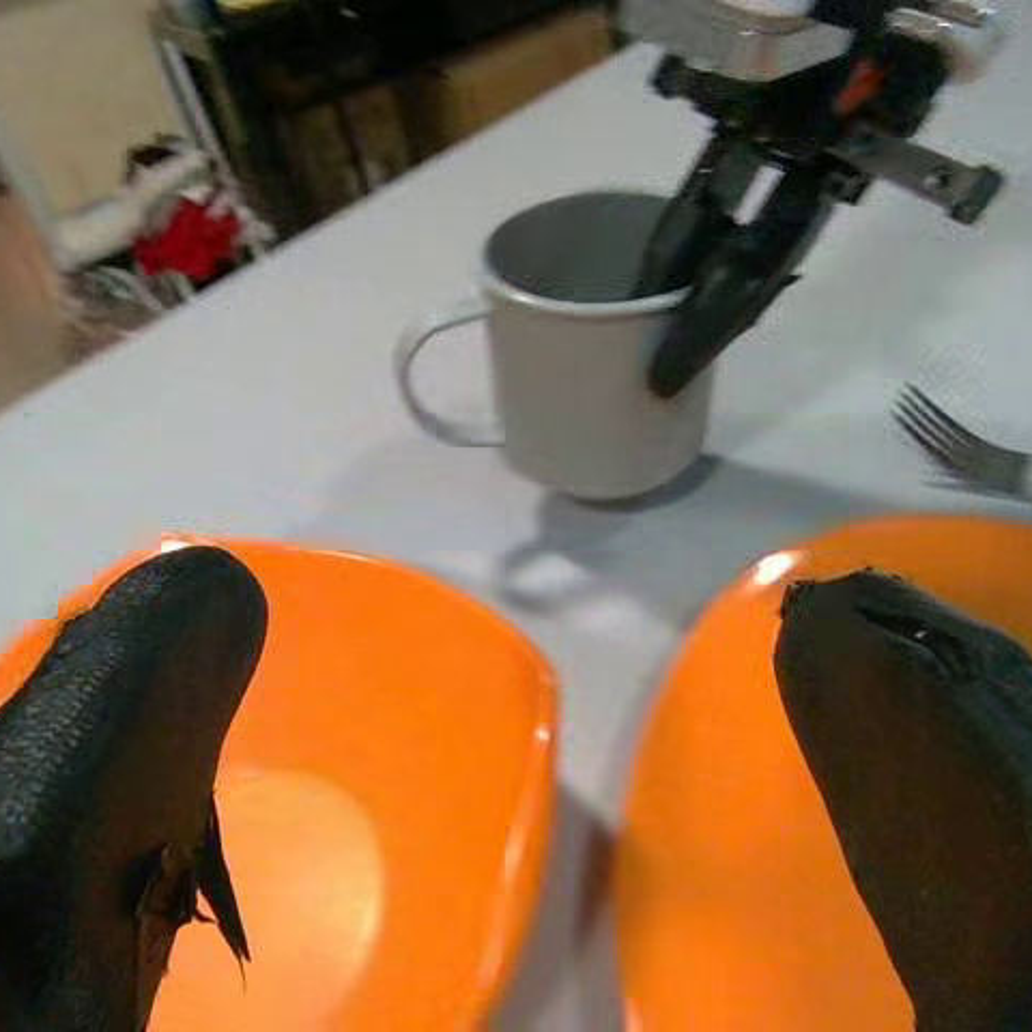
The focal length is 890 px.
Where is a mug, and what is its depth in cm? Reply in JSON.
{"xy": [581, 424], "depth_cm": 28.7}
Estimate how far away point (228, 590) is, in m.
0.092
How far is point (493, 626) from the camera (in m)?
0.238
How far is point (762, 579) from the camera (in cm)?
26.8
